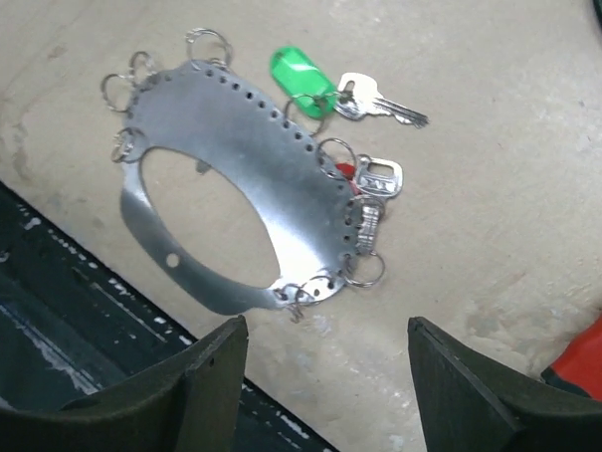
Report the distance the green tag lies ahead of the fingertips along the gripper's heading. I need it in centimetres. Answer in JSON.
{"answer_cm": 16.0}

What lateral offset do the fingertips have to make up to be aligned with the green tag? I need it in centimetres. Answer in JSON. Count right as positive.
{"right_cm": -1.3}

